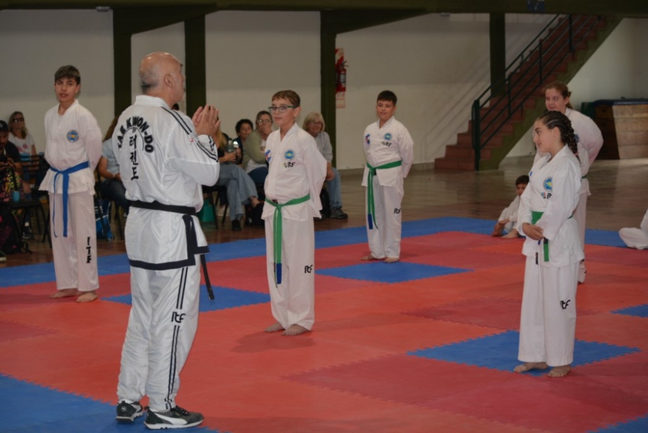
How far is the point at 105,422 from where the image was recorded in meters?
4.88

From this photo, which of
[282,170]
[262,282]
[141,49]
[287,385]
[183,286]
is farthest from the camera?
[141,49]

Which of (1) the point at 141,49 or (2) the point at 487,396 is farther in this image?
(1) the point at 141,49

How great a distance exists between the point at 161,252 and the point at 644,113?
64.6ft

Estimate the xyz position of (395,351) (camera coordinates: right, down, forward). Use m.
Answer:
(0.46, 0.87, 6.25)

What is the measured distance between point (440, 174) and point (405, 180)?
4.29 feet

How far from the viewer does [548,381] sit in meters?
5.54

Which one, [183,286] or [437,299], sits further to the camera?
[437,299]

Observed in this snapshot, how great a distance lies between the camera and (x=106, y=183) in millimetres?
11555

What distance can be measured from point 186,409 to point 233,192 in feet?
23.5

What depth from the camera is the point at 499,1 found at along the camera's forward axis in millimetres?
17797

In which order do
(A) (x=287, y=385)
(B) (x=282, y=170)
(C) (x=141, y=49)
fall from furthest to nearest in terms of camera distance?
(C) (x=141, y=49) > (B) (x=282, y=170) > (A) (x=287, y=385)

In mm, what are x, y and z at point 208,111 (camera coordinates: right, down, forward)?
(-576, -524, 4820)

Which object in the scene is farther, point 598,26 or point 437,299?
point 598,26

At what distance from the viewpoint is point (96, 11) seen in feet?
49.7

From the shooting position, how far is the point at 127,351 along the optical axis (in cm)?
485

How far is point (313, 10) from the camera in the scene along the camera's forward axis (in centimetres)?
1584

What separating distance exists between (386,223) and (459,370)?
3989 mm

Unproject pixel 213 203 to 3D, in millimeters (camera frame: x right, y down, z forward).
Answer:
(-1443, -165, 12641)

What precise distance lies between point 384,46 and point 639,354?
1359cm

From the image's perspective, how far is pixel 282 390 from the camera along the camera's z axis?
5418 mm

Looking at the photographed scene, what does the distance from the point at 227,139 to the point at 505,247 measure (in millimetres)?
4590

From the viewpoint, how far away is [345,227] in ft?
40.1
